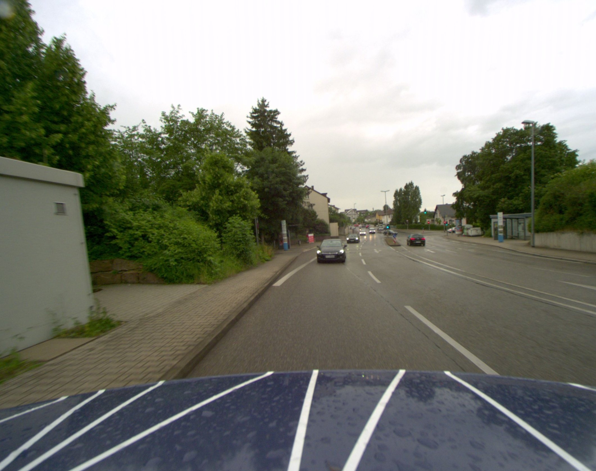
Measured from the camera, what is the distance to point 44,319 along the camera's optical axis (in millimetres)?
4303

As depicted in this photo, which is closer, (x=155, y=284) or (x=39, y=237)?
(x=39, y=237)

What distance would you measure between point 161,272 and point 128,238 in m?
1.94

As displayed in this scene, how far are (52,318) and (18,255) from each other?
1.11 metres

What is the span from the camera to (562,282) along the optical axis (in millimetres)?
7838

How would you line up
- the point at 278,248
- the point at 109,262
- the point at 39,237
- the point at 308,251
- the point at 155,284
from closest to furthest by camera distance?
1. the point at 39,237
2. the point at 155,284
3. the point at 109,262
4. the point at 308,251
5. the point at 278,248

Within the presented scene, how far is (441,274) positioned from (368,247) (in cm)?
1968

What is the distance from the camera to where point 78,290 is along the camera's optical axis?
4885mm

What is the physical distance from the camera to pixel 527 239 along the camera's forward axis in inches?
1048

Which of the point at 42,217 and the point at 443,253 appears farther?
the point at 443,253

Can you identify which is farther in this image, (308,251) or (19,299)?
(308,251)

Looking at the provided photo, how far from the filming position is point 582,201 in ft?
48.5

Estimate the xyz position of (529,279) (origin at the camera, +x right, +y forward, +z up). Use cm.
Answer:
(839, 864, -158)

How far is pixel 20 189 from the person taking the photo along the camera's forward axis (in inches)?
163

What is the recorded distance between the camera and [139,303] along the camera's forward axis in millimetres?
6818

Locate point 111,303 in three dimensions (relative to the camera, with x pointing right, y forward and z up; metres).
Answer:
(-4.74, 6.88, -1.76)

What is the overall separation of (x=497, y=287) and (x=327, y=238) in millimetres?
45244

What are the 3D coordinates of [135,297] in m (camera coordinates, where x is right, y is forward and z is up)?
(-4.47, 7.42, -1.74)

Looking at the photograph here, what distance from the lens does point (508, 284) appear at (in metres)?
7.82

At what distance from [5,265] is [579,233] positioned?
24922 mm

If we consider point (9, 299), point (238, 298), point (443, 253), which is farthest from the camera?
point (443, 253)

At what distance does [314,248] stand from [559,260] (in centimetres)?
2263

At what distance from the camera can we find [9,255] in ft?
12.9
